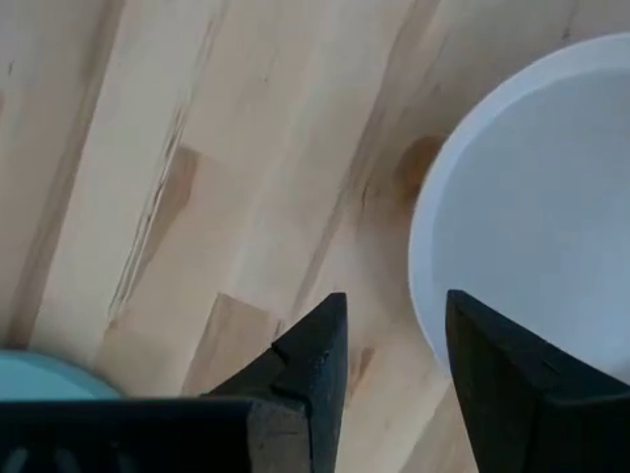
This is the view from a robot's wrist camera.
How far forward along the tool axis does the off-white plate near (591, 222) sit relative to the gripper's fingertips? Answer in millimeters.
Approximately 100 mm.
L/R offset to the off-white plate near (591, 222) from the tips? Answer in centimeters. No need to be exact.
Right by 10 cm.
